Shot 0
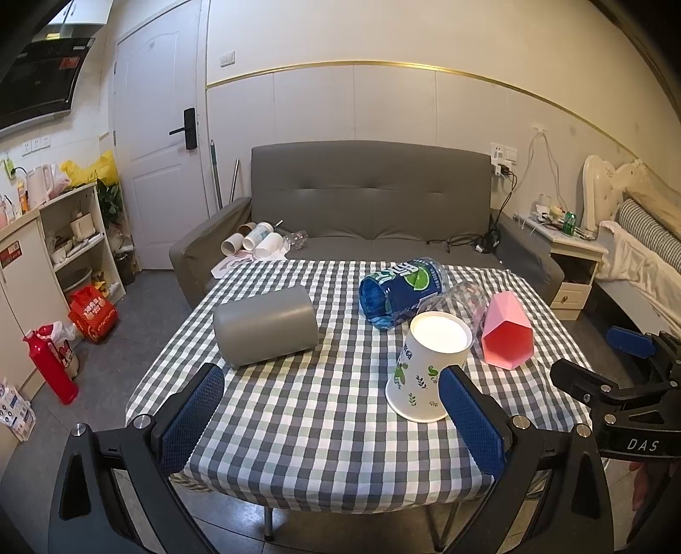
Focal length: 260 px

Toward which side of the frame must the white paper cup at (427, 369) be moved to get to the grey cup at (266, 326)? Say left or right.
left
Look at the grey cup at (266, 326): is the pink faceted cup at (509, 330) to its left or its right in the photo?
right
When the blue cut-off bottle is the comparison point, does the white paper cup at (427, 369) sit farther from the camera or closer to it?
closer
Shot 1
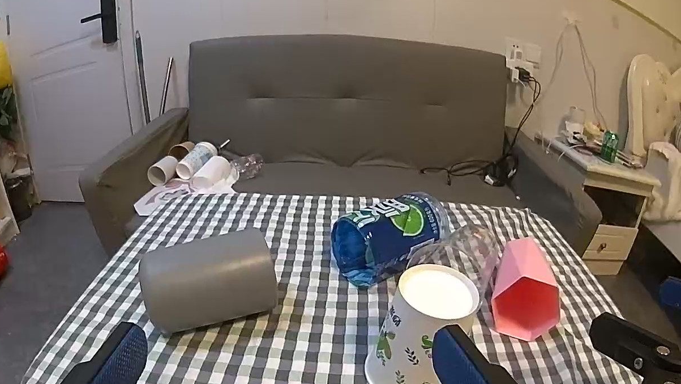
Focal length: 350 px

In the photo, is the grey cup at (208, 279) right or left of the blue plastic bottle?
left
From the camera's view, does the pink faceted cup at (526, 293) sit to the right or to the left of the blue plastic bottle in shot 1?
right
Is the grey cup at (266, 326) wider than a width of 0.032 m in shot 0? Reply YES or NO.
YES
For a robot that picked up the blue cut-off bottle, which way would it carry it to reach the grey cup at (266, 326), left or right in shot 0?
left
